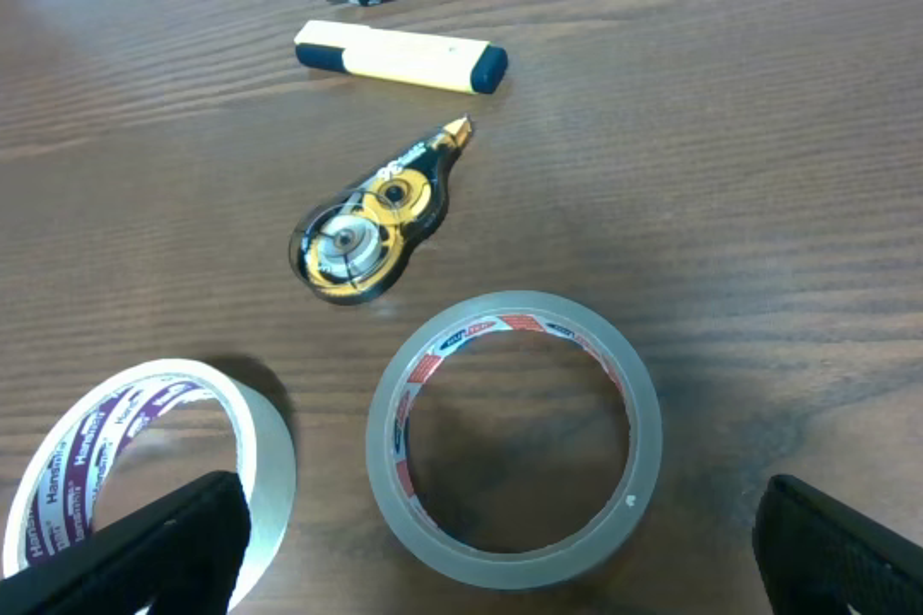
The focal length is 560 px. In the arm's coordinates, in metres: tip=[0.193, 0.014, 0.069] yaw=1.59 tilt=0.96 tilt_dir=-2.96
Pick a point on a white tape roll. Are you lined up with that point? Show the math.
White tape roll: pixel (50, 523)
Spot straight below the gripper: (547, 544)
Error right in the image ~ -0.172 m
Error up in the image ~ 0.006 m
Image right, in the arm's axes = (cos(yaw), sin(yaw)) = (cos(1.59), sin(1.59)) = (-0.019, 1.000)
Image up, in the arm's axes = (-sin(yaw), cos(yaw)) = (-1.000, -0.019)
Move = error right * image right + error up * image up = -0.172 * (-0.019, 1.000) + 0.006 * (-1.000, -0.019) = (-0.003, -0.172) m
Goal = tip + move = (0.193, 0.014) + (-0.003, -0.172) = (0.190, -0.158) m
Distance to move = sqrt((-0.003)**2 + (-0.172)**2) = 0.172 m
Lined up (within 0.02 m)? 0.172 >= 0.02, so no
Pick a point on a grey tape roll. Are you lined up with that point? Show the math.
Grey tape roll: pixel (517, 310)
Spot straight below the gripper: (547, 544)
Error right in the image ~ -0.009 m
Error up in the image ~ 0.075 m
Image right, in the arm's axes = (cos(yaw), sin(yaw)) = (cos(1.59), sin(1.59)) = (-0.019, 1.000)
Image up, in the arm's axes = (-sin(yaw), cos(yaw)) = (-1.000, -0.019)
Move = error right * image right + error up * image up = -0.009 * (-0.019, 1.000) + 0.075 * (-1.000, -0.019) = (-0.075, -0.010) m
Goal = tip + move = (0.193, 0.014) + (-0.075, -0.010) = (0.118, 0.004) m
Distance to move = sqrt((-0.075)**2 + (-0.010)**2) = 0.076 m
Lined up (within 0.02 m)? 0.076 >= 0.02, so no
